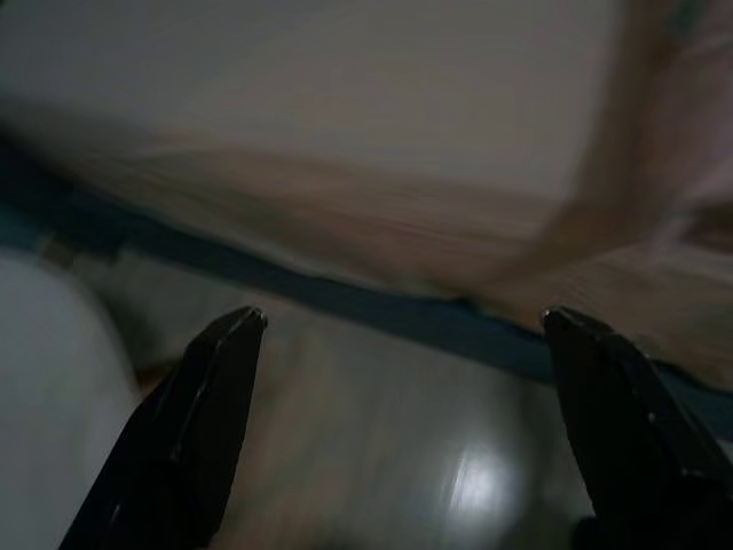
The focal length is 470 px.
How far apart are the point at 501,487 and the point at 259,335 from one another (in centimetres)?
64.8

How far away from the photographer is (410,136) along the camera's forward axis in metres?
0.369

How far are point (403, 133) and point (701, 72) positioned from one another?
19.6 cm

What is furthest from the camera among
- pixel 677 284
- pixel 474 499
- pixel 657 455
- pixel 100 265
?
pixel 100 265

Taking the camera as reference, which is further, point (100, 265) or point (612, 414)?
point (100, 265)

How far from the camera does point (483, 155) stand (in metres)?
0.353

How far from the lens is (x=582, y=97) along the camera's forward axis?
1.157 feet

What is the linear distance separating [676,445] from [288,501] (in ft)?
2.588

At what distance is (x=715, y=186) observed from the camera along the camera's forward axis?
22.0 cm

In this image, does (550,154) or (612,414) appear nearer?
(612,414)

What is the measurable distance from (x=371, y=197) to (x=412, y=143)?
53 millimetres

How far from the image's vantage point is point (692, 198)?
0.226 meters

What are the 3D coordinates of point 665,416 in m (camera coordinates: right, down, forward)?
(0.044, 0.022, 0.070)

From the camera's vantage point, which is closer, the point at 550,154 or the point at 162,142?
the point at 550,154

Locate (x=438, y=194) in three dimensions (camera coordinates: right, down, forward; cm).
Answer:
(5.0, -6.0, 35.5)

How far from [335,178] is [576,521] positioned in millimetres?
573

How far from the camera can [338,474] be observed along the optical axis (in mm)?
742

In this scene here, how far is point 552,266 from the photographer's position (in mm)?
351

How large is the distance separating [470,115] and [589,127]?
8.8 centimetres

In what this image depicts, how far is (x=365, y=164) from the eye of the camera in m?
0.366

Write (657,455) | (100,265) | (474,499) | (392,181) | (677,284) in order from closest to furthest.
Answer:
(657,455), (677,284), (392,181), (474,499), (100,265)

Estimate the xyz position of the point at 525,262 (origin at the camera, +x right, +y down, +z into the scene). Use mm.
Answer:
(118, -8, 362)

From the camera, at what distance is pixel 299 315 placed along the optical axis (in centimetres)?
81.5
